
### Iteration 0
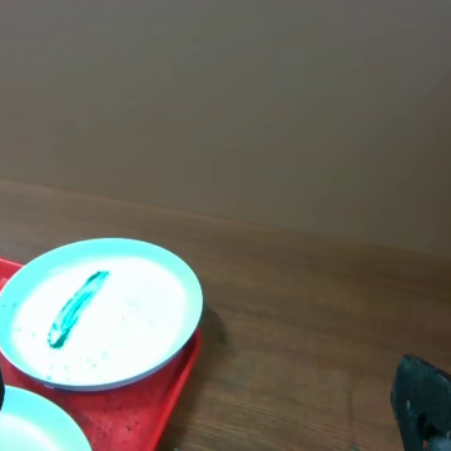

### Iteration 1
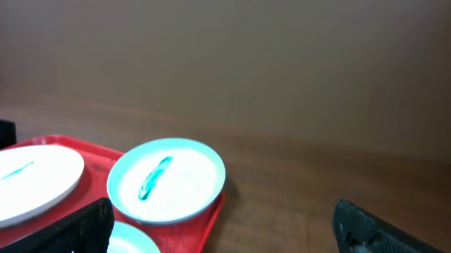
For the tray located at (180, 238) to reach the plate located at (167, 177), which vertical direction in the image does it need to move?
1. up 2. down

1. up

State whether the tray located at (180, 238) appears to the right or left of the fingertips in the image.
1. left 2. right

1. left

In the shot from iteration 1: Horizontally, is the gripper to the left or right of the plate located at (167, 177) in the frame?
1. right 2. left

1. right

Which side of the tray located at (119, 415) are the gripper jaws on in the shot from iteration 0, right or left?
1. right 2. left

1. right

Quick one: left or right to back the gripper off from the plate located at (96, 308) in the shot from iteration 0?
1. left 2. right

2. right

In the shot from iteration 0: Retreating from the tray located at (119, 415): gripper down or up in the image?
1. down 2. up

2. up

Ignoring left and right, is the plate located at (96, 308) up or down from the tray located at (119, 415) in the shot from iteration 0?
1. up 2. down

1. up

